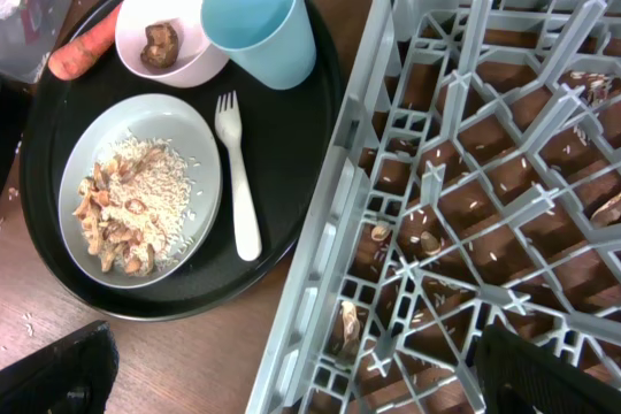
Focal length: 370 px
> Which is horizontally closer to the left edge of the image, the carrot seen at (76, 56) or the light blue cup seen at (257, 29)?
the carrot
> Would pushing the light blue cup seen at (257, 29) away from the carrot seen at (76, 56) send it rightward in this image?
yes
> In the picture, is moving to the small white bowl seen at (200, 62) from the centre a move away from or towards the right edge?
away from
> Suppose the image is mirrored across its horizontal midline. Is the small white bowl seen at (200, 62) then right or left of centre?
left
